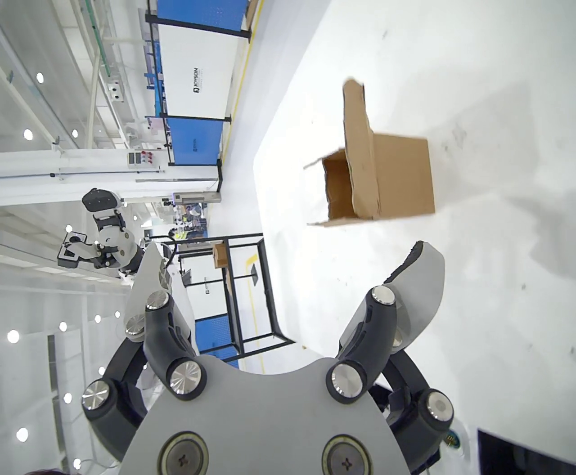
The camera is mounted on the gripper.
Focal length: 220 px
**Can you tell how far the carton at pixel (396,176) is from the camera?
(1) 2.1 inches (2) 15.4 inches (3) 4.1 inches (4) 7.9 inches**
(4) 7.9 inches

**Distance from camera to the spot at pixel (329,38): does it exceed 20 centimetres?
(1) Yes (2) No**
(1) Yes

